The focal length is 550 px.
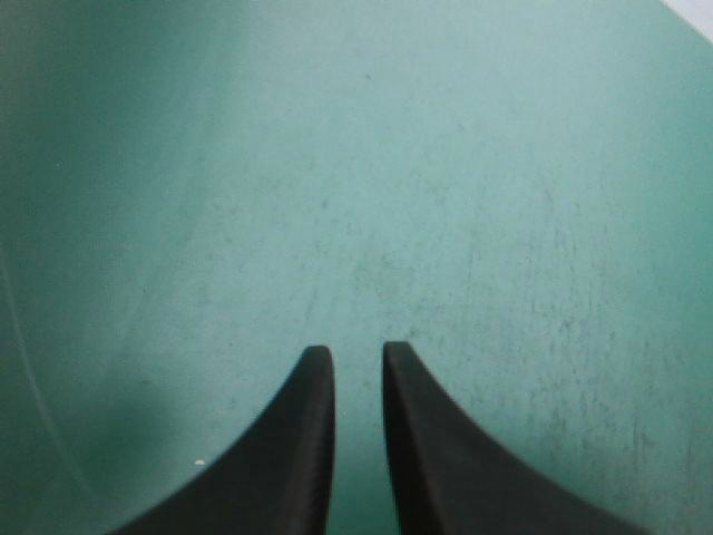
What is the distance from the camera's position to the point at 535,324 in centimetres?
33.1

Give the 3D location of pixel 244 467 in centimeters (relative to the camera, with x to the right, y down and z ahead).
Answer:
(-1.4, 3.0, 7.3)

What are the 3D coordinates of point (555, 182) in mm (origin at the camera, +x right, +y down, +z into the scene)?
(138, -39, 377)

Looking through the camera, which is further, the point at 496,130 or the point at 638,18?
the point at 638,18

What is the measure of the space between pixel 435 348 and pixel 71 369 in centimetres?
17.0

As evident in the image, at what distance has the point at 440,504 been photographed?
0.206ft

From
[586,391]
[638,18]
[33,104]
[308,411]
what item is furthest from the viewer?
[638,18]

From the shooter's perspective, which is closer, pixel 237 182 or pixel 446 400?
pixel 446 400

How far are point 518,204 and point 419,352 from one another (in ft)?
0.419

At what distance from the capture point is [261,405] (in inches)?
9.36

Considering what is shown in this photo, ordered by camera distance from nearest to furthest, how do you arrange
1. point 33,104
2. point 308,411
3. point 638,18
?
point 308,411
point 33,104
point 638,18

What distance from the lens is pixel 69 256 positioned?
0.217 m

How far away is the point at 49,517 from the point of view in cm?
19.2

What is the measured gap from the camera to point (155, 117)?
249 mm

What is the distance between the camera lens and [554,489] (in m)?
0.066

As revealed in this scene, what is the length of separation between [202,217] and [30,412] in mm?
99

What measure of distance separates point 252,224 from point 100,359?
0.280 feet

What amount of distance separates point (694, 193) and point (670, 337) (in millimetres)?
142

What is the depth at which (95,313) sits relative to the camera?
0.709ft

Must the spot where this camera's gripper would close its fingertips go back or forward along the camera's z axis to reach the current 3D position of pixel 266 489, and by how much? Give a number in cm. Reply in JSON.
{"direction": "back", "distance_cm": 5.2}

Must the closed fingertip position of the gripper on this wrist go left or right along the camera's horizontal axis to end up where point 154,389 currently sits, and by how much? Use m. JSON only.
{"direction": "left", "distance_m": 0.080}

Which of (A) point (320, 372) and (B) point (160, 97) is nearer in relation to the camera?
(A) point (320, 372)

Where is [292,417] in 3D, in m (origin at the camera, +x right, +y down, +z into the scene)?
(-0.009, 0.028, 0.086)

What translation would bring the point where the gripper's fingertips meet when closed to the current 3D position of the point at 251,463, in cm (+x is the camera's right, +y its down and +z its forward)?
(-1.5, -0.2, -4.6)

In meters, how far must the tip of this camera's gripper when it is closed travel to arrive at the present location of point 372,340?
0.155

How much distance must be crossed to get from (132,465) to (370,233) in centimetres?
15.1

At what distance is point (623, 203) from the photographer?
1.341 feet
